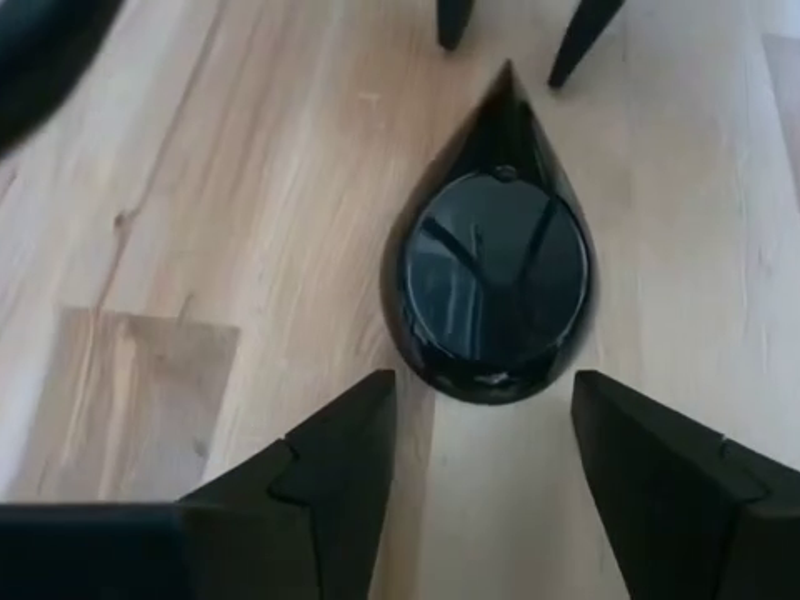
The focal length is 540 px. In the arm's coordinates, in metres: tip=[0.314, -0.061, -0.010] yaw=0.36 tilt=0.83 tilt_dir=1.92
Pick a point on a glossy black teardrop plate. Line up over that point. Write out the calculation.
Glossy black teardrop plate: pixel (489, 257)
Spot straight below the gripper: (488, 399)
Offset right in the picture: about 0.000 m
Offset up in the picture: about 0.025 m
Picture right, in the arm's axes = (cos(yaw), sin(yaw)) = (cos(0.36), sin(0.36)) = (0.936, 0.352)
Picture up, in the arm's axes = (-sin(yaw), cos(yaw)) = (-0.352, 0.936)
Move = offset right * picture right + offset up * picture up = 0.000 * (0.936, 0.352) + 0.025 * (-0.352, 0.936) = (-0.009, 0.023) m
Target = tip + move = (0.314, -0.061) + (-0.009, 0.023) = (0.305, -0.038) m
Distance to move = sqrt((-0.009)^2 + 0.023^2) = 0.025 m
Lined up to begin with (within 0.02 m)? 0.025 >= 0.02, so no
